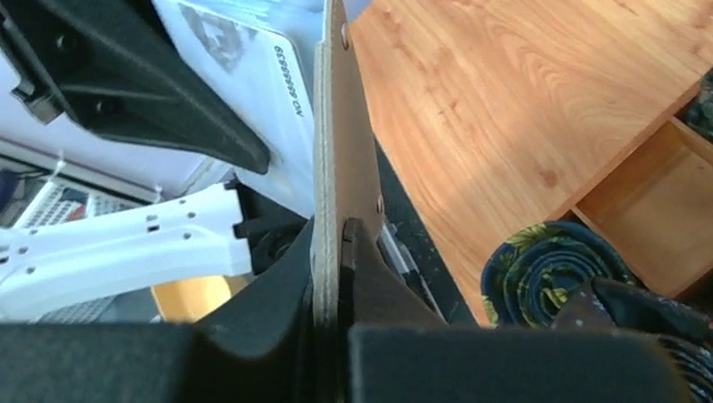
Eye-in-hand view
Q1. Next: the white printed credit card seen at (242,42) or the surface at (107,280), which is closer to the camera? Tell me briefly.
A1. Looks like the white printed credit card seen at (242,42).

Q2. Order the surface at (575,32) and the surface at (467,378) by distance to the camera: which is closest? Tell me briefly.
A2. The closer one is the surface at (467,378).

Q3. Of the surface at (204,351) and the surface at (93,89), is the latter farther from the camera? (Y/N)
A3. Y

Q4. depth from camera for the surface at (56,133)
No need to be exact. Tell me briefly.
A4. 674 millimeters or so.

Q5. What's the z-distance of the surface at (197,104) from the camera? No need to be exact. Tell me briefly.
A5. It's roughly 173 millimeters from the lens.

